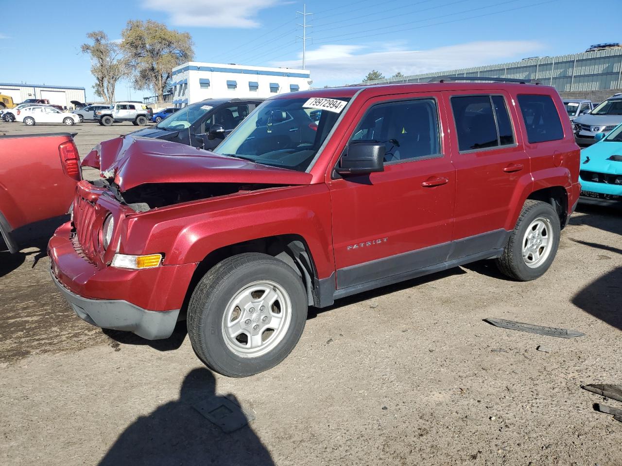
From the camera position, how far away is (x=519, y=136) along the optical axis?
4.48 meters

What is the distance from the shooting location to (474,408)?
287 centimetres

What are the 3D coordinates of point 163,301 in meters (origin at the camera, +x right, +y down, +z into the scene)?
(-0.89, 0.41, 2.88)

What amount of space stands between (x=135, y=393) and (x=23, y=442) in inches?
25.2

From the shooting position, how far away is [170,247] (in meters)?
2.81

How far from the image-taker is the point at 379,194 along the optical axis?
140 inches

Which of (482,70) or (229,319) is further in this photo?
(482,70)

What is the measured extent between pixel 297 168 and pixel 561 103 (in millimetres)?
3315

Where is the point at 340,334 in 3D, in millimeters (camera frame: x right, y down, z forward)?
(234, 807, 3836)

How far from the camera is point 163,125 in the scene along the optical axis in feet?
37.9

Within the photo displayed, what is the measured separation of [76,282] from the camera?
9.95 ft

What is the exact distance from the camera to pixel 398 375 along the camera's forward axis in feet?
10.6

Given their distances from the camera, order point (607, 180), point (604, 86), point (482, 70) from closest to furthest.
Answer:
point (607, 180)
point (604, 86)
point (482, 70)

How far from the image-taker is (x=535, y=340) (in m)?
3.72

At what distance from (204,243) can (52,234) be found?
16.1ft

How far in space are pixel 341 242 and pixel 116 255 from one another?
150 cm

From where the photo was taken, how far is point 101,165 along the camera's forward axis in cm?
362

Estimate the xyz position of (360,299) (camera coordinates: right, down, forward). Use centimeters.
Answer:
(47, 63, 454)

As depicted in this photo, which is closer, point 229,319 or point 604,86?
point 229,319

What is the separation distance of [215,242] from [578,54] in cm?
3633

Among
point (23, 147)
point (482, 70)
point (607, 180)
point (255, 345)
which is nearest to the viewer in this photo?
point (255, 345)

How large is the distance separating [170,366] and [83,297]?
0.79 metres

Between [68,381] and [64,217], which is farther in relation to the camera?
[64,217]
